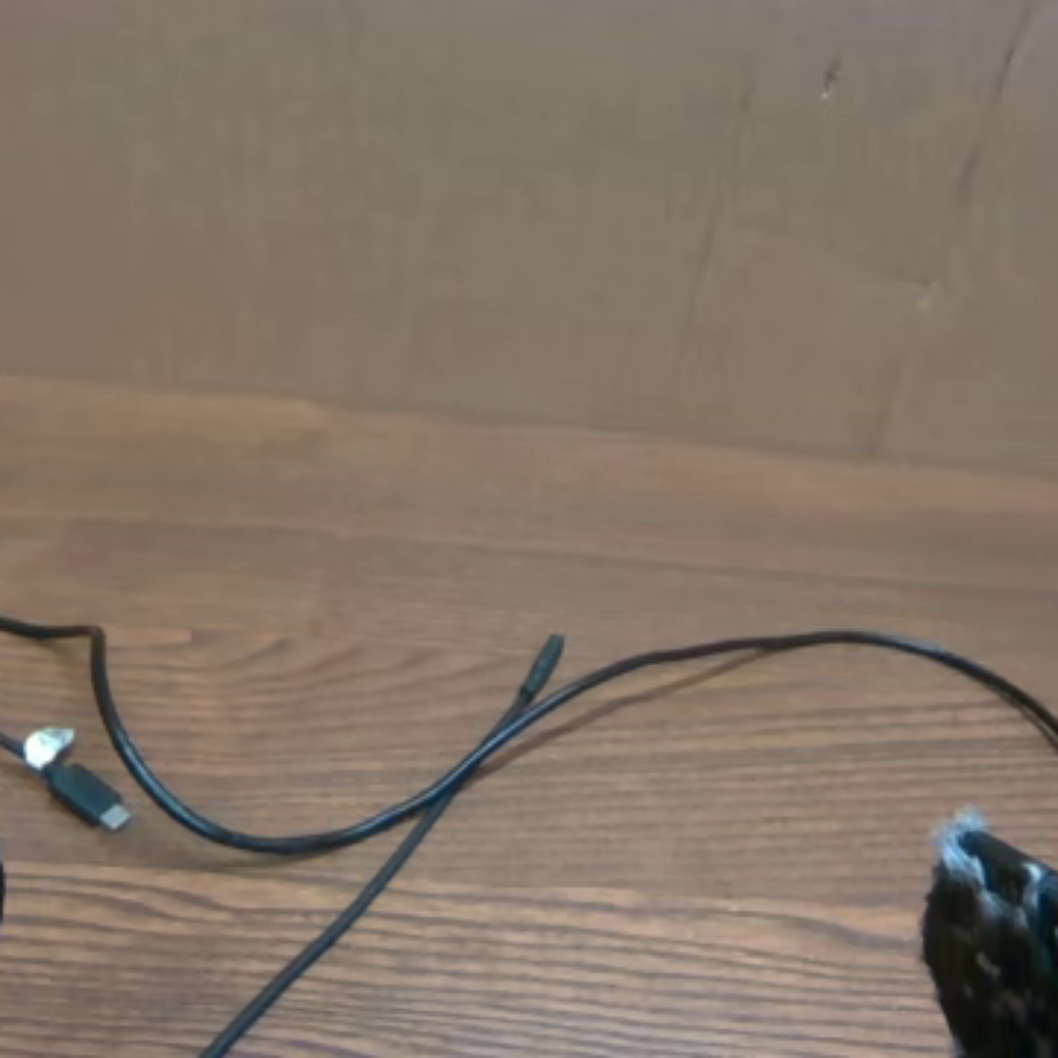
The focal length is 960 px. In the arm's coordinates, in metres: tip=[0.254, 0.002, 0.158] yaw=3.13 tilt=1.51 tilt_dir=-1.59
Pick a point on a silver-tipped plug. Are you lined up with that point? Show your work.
Silver-tipped plug: at (83, 792)
Going straight down, the gripper lands: below the image
Error right in the image ≈ -0.105 m
Error up in the image ≈ 0.158 m
Image right, in the arm's axes = (cos(yaw), sin(yaw)) = (cos(3.13), sin(3.13)) = (-1.000, 0.012)
Image up, in the arm's axes = (-sin(yaw), cos(yaw)) = (-0.012, -1.000)
Move = error right · image right + error up · image up = -0.105 · (-1.000, 0.012) + 0.158 · (-0.012, -1.000) = (0.103, -0.159) m
Goal = tip + move = (0.254, 0.002) + (0.103, -0.159) = (0.357, -0.157) m
Distance to move = √(0.103² + (-0.159)²) = 0.189 m
Lined up (within 0.02 m)? 0.189 ≥ 0.02, so no
